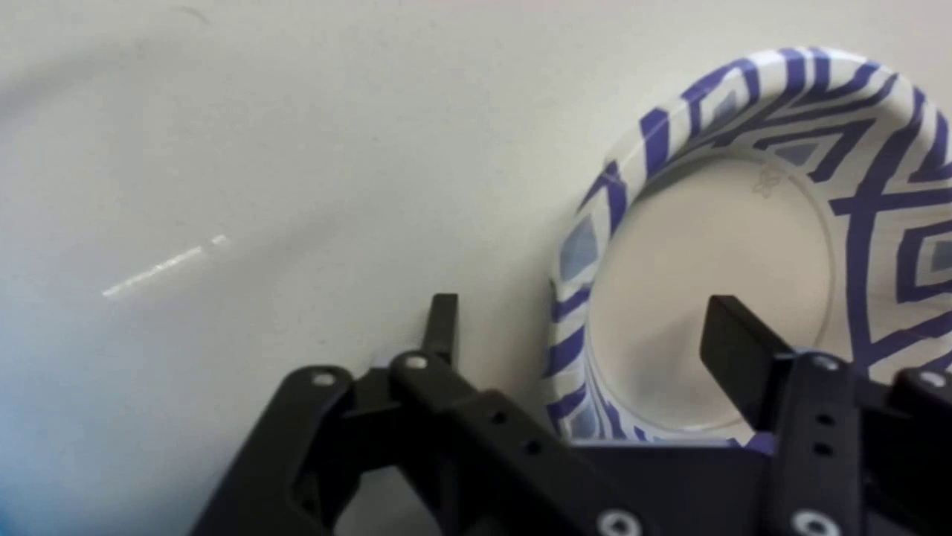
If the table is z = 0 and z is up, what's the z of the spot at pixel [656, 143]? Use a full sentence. The spot at pixel [656, 143] is 36 mm above the table.
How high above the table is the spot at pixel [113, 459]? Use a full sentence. Measured up from the table, the spot at pixel [113, 459] is at 0 mm.
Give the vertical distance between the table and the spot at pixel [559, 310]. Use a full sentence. Relative to the table, the height of the spot at pixel [559, 310] is 32 mm.
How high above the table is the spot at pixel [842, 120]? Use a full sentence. Relative to the table, the height of the spot at pixel [842, 120] is 30 mm.
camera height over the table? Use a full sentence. The camera is 160 mm above the table.
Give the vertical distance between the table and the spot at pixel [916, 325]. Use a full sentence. The spot at pixel [916, 325] is 25 mm above the table.
